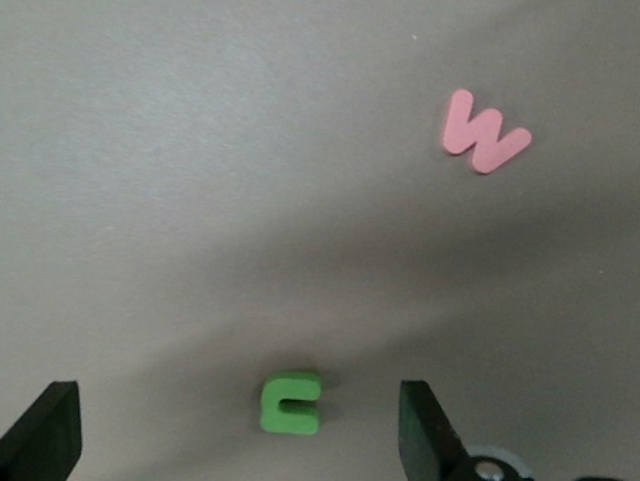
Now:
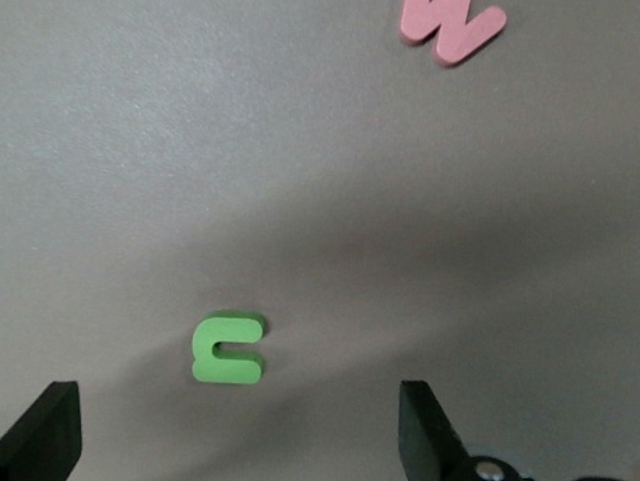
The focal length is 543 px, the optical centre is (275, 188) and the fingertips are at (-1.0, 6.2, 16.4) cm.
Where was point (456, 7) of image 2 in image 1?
[489, 128]
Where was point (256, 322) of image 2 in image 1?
[316, 383]
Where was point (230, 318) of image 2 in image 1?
[294, 380]
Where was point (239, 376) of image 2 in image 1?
[299, 428]
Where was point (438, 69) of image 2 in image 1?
[472, 175]
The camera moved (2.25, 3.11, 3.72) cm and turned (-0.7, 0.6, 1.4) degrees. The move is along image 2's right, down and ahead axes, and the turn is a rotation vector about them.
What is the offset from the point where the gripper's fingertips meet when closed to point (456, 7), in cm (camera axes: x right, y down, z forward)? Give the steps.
In image 1: (489, 128)
Lens distortion: small
With the camera's turn undone = (489, 128) rotated by (0.7, -0.6, -1.4) degrees = (481, 116)
Shift in y = 116 - 7 = 109 px
Pixels from centre = 116 - 188 = -72 px
Depth = (focal length * move down - pixels from centre * move ahead) / shift = (543 * 3.11 - (-72) * 3.72) / 109 = (1688.73 - (-267.84)) / 109 = 1956.57 / 109 = 18.0 cm
Right of the camera = (x - centre x) * depth / focal length = (456 - 275) * 18.0 / 543 = 6.0 cm
Down from the camera = (y - centre y) * depth / focal length = (7 - 188) * 18.0 / 543 = -6.0 cm
Offset = (right, down, depth) - fingertips = (6.0, -6.0, 18.0) - (-1.0, 6.2, 16.4) = (7.0, -12.2, 1.6) cm
Between the fingers? no
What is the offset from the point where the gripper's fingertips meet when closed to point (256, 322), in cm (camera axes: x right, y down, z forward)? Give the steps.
In image 1: (316, 383)
Lens distortion: small
With the camera's turn undone = (316, 383) rotated by (0.7, -0.6, -1.4) degrees = (315, 374)
Shift in x = 315 - 256 = 59 px
Pixels from centre = 315 - 275 = 40 px
Depth = (focal length * move right - pixels from centre * move ahead) / shift = (543 * 2.25 - 40 * 3.72) / 59 = (1221.75 - 148.8) / 59 = 1072.95 / 59 = 18.2 cm
Right of the camera = (x - centre x) * depth / focal length = (256 - 275) * 18.2 / 543 = -0.6 cm
Down from the camera = (y - centre y) * depth / focal length = (322 - 188) * 18.2 / 543 = 4.5 cm
Offset = (right, down, depth) - fingertips = (-0.6, 4.5, 18.2) - (-1.0, 6.2, 16.4) = (0.4, -1.7, 1.8) cm
Between the fingers? no
